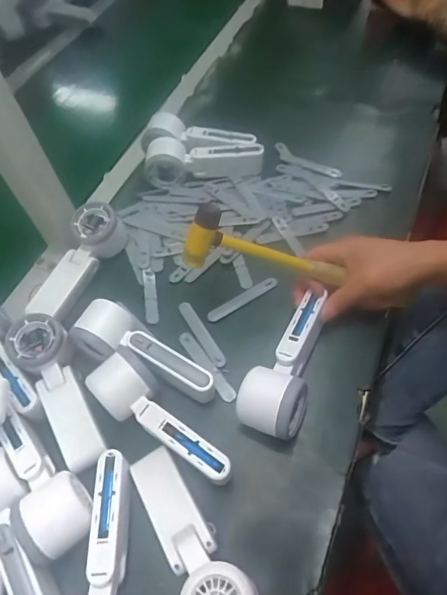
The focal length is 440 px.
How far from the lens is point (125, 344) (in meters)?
0.461

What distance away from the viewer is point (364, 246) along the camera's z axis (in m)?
0.448

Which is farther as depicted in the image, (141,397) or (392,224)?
(392,224)

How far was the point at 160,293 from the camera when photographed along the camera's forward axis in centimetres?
53.3

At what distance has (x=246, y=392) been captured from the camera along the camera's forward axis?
1.386ft

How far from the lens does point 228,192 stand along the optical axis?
1.996ft

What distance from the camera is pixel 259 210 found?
590mm

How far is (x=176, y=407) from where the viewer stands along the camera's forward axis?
45.3 centimetres

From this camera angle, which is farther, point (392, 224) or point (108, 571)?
point (392, 224)

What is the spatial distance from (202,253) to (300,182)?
0.265 m

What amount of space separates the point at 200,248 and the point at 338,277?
0.153 meters

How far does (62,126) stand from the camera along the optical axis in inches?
65.11

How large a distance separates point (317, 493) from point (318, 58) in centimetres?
76.4

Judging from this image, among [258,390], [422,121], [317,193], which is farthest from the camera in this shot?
[422,121]

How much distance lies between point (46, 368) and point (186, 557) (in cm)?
22.9

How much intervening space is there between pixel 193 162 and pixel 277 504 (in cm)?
44.5

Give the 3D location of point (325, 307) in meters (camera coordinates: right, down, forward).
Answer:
(0.108, 0.011, 0.464)

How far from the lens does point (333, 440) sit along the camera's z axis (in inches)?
16.91

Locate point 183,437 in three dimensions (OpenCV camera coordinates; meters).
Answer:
(-0.037, 0.128, 0.402)

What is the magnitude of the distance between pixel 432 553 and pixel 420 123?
0.600 metres

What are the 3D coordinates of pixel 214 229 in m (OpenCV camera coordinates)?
(-0.008, -0.064, 0.412)

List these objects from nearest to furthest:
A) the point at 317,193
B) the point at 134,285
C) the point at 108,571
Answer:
1. the point at 108,571
2. the point at 134,285
3. the point at 317,193
